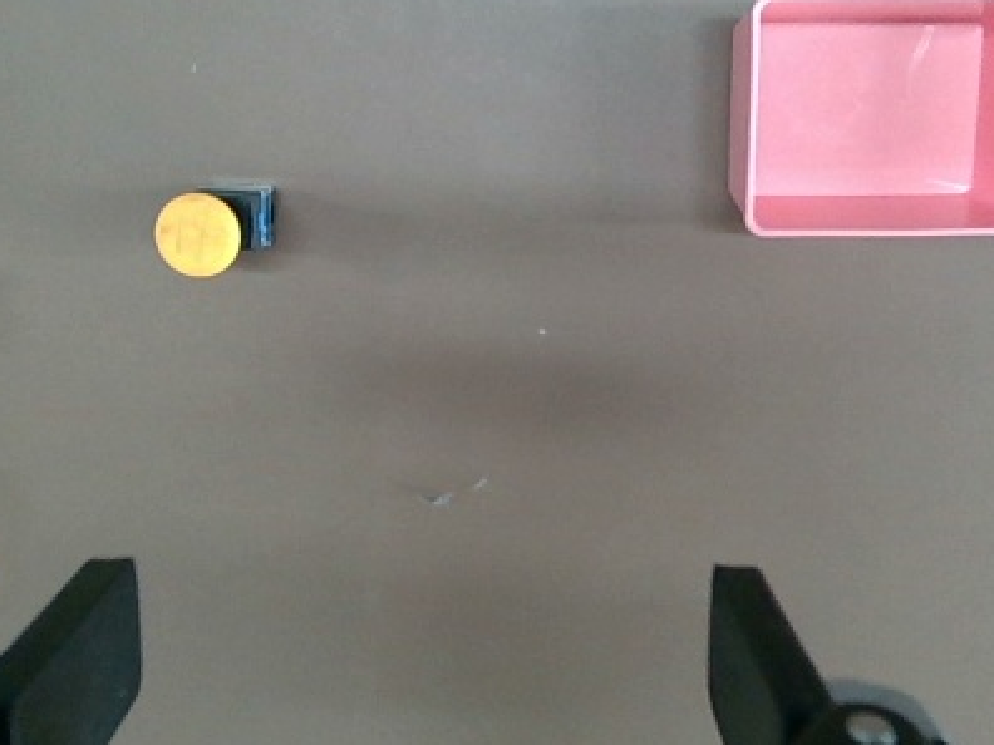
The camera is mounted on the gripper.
### Jaw opening for the yellow button?
around 0.040 m

### What's the 3D distance the yellow button seen at x=199, y=227 to the pink box seen at x=889, y=114?
around 0.350 m

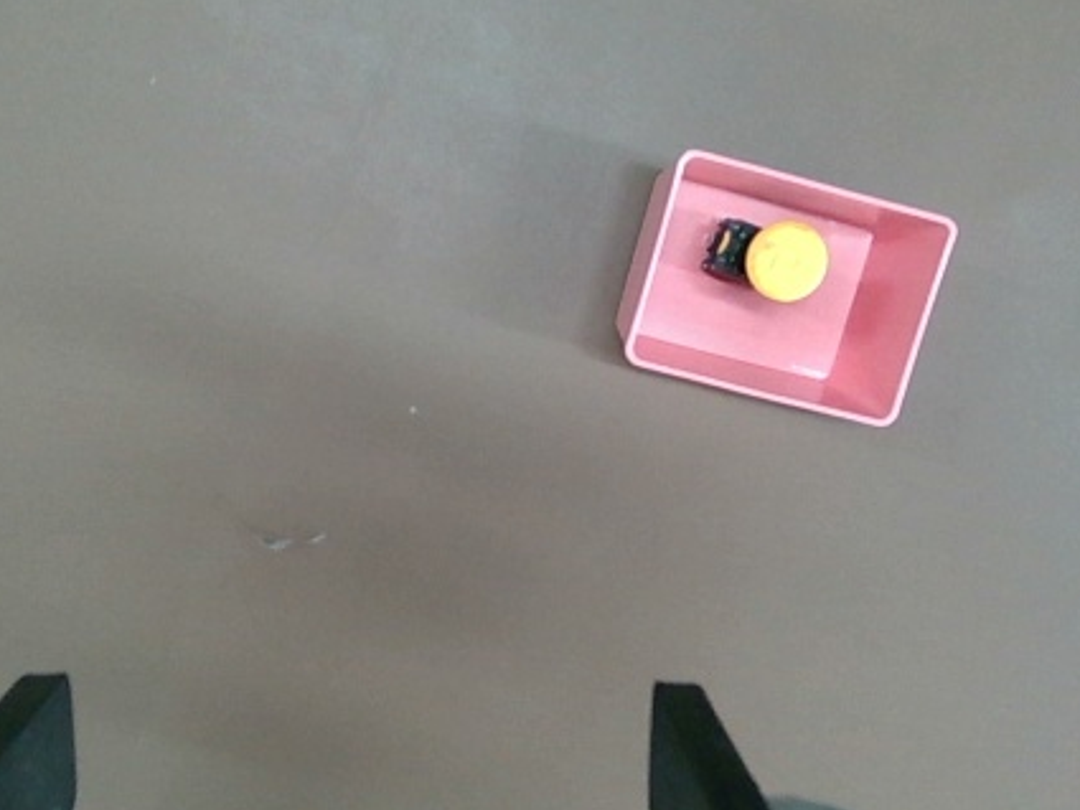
### What's the 3D distance the pink box seen at x=832, y=351 to the yellow button seen at x=789, y=257?
around 0.117 m

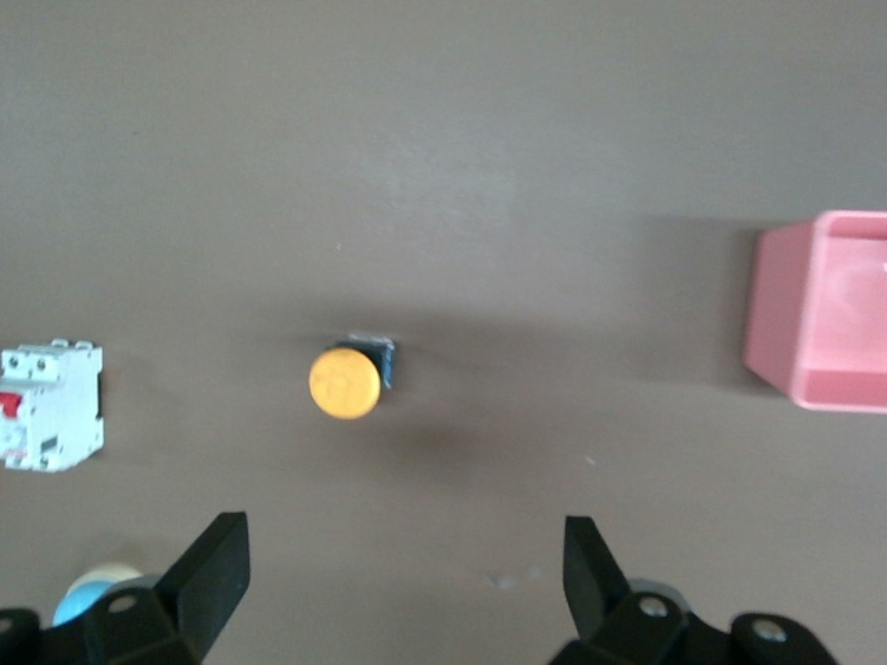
### What's the 3D distance the yellow button seen at x=347, y=384 to the pink box seen at x=786, y=345?
around 0.255 m

